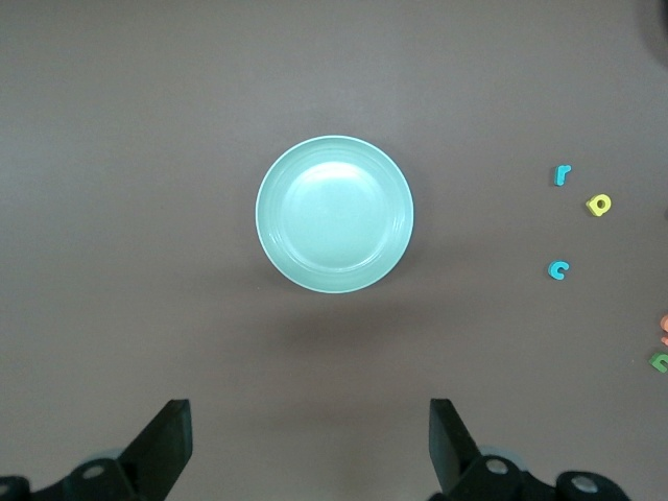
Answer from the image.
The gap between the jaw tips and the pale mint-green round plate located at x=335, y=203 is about 38 cm.
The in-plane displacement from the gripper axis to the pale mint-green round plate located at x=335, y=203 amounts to 1 cm to the right and 10 cm up.
